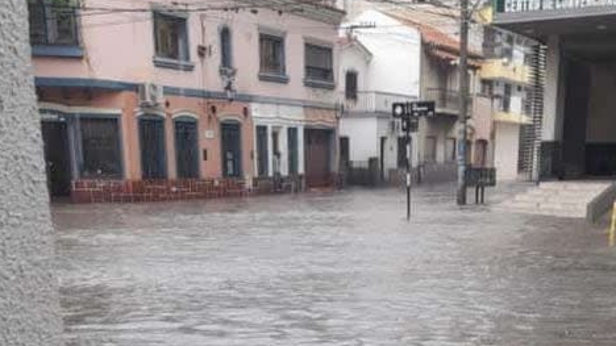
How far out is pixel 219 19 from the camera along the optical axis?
20558mm

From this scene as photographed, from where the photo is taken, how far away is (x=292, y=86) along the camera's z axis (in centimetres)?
2349

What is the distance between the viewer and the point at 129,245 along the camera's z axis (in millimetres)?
10521

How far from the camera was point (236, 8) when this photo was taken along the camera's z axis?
19.3 meters

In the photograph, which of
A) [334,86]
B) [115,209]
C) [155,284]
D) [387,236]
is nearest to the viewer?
[155,284]

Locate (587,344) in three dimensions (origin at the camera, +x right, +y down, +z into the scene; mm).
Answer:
(2344, 1436, 4671)

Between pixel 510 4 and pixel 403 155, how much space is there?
14023 mm

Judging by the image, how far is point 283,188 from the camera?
2289 cm

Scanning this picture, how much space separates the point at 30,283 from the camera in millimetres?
1186

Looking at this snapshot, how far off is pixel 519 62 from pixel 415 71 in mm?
11613

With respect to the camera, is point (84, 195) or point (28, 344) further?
point (84, 195)

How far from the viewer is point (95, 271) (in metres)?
8.30

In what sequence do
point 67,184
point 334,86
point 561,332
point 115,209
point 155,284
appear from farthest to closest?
1. point 334,86
2. point 67,184
3. point 115,209
4. point 155,284
5. point 561,332

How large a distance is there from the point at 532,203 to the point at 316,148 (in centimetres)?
1177

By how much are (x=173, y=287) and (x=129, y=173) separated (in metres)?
12.1

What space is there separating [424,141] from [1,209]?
95.9ft

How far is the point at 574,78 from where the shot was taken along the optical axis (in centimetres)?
2013

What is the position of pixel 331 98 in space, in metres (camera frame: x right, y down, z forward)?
(1.05, -3.32, 25.50)

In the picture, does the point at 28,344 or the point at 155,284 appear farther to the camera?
the point at 155,284

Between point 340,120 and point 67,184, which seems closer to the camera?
point 67,184

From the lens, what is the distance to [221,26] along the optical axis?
68.1 ft

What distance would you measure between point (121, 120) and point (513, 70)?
25.4 metres

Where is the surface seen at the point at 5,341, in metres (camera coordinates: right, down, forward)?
(-0.56, 0.31, 1.15)
